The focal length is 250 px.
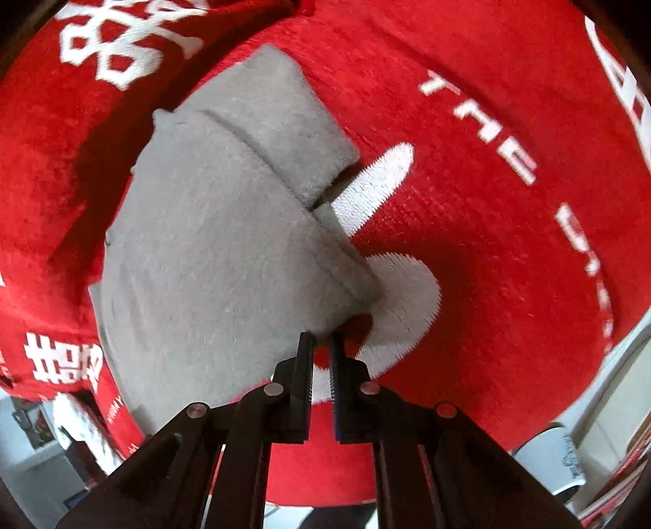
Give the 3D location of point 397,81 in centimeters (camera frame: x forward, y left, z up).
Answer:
(11.6, -4.9, 12.2)

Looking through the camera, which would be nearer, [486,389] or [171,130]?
[486,389]

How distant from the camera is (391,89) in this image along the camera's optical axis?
0.387 ft

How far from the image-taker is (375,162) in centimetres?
12.7

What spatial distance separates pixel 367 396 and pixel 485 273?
88 millimetres

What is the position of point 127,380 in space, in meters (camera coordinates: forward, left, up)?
(0.215, 0.229, -0.124)

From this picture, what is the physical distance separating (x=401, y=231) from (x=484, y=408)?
0.119 m

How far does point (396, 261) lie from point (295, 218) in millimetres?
60

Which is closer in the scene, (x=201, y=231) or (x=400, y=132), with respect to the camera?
(x=400, y=132)

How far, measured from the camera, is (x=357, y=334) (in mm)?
135

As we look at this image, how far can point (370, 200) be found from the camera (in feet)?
0.427

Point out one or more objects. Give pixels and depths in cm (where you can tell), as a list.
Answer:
- red cloth [509,244]: 10.4 cm
- white mug [558,460]

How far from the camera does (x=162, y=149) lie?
0.592 feet

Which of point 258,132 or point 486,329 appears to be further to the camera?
point 258,132

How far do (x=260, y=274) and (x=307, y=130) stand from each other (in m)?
0.093

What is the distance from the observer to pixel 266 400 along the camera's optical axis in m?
0.075

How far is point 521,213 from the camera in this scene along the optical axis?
9.9 centimetres

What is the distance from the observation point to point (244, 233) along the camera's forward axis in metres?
0.151
